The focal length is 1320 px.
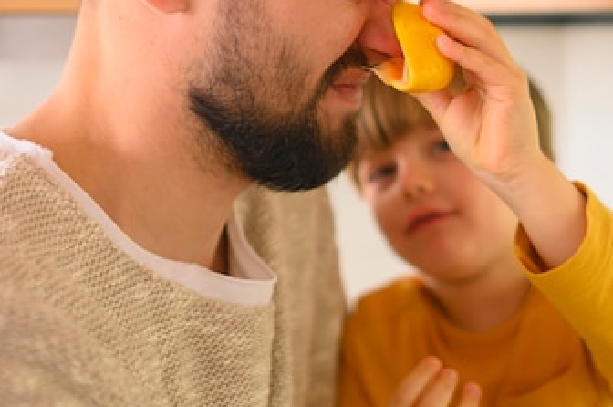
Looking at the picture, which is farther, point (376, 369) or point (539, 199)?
point (376, 369)

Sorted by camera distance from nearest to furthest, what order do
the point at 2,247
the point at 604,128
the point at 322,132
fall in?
1. the point at 2,247
2. the point at 322,132
3. the point at 604,128

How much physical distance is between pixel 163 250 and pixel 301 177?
0.41ft

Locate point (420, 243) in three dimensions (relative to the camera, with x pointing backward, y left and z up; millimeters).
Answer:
(-1367, -118, -42)

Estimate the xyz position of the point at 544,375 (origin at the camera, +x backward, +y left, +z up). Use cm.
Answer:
(-130, -24, -17)

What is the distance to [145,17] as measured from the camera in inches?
40.2

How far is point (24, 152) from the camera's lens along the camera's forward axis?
3.16ft

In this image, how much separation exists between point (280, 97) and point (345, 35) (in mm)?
72

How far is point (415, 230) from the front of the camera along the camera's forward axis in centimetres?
137

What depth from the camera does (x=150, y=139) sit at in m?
1.03

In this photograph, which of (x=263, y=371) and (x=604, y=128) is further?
(x=604, y=128)

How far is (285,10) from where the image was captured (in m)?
1.00

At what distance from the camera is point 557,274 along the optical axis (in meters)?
1.08

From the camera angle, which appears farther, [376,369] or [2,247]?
[376,369]

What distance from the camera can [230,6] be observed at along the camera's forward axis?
1.01 metres

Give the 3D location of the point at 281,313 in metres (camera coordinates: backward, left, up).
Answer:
(-1.21, 0.02, -0.10)

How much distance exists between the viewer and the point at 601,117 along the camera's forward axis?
1.86 m

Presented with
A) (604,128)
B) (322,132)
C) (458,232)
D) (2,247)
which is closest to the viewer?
(2,247)

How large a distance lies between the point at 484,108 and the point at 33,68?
0.95 m

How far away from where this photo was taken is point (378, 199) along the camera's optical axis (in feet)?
4.64

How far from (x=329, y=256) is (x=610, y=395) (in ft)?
1.22

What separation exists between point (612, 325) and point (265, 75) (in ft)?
1.20

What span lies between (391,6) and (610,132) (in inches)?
33.4
